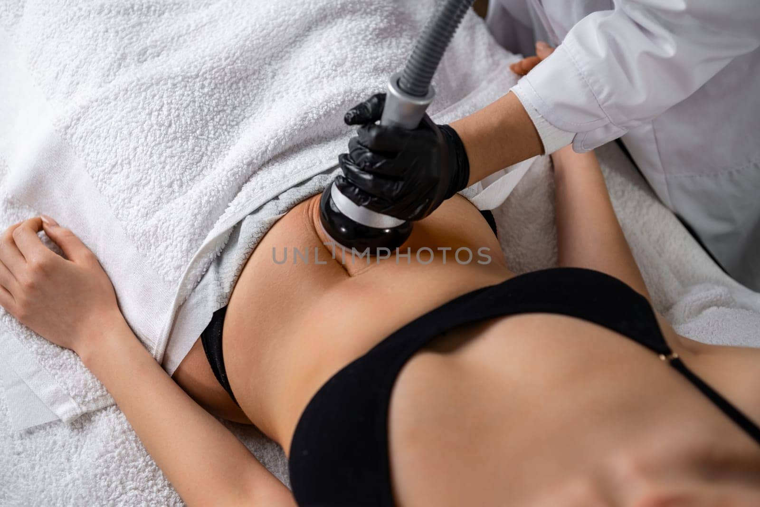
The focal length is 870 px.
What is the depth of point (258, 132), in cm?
101.0
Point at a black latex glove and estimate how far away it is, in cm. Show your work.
Position in the image: (401, 163)
Opposite edges: (341, 154), (466, 182)
Apparent size = √((466 - 341)² + (182 - 154)²) = 128 px
True size ≈ 12.3 cm
Depth = focal length × true size / apparent size = 870 × 12.3 / 128 = 83.6 cm
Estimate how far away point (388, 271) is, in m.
0.911
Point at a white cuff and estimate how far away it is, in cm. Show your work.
Position in the image: (544, 126)
Opposite edges: (511, 87), (562, 147)
Apparent size = √((562 - 511)² + (147 - 87)²) = 79 px
True size ≈ 8.9 cm
Depth = focal length × true size / apparent size = 870 × 8.9 / 79 = 98.0 cm
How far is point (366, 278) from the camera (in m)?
0.911
